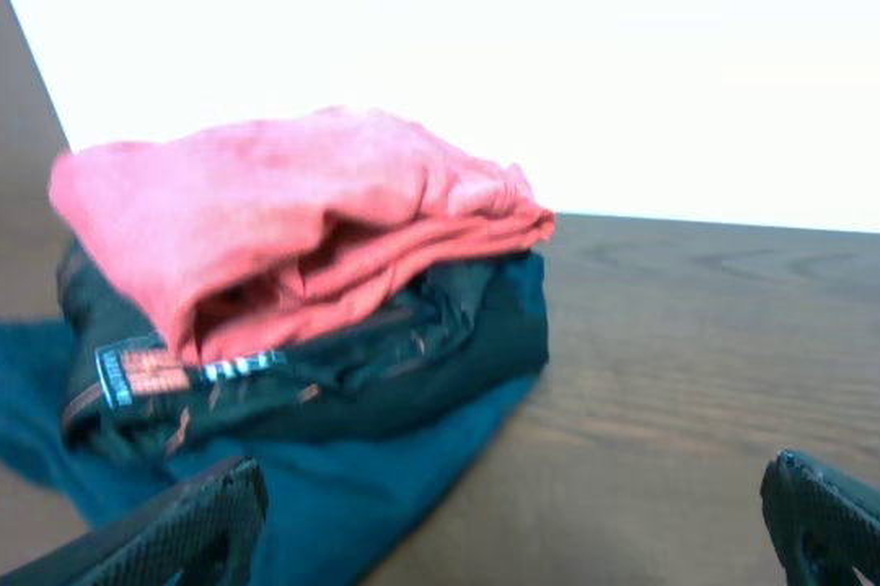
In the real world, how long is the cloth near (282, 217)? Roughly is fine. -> 21 cm, roughly.
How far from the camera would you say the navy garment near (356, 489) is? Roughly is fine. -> Somewhere near 23 cm.
